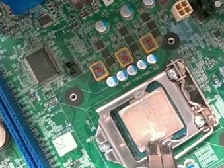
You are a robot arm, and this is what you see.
In this picture, how far from the camera is the cpu at column 151, row 117 (cm)?
=> 16.6
how wide the cpu at column 151, row 117 is (cm)?
=> 3.3
For this image, determine the depth of the green circuit board at column 53, row 90. Answer in cm.
=> 17.3
